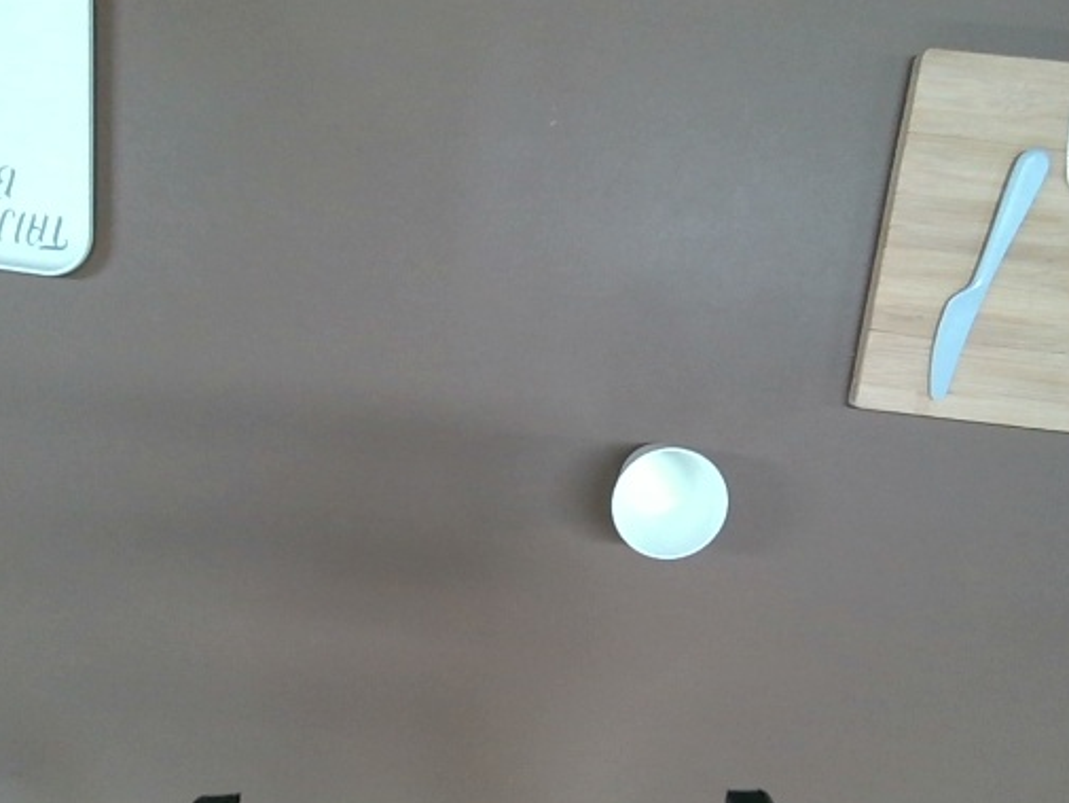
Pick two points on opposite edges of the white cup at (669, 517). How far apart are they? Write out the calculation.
Real size ~ 8.4 cm
Opposite edges: (669, 445), (669, 558)
Apparent size = 558 - 445 = 113 px
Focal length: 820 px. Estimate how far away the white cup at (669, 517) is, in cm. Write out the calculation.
Depth = focal length * real size / apparent size = 820 * 8.4 / 113 = 61.0 cm
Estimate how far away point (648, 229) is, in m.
0.582
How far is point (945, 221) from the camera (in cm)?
56.2
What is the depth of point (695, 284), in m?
0.590
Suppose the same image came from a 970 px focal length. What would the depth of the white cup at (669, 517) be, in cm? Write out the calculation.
Depth = focal length * real size / apparent size = 970 * 8.4 / 113 = 72.1 cm
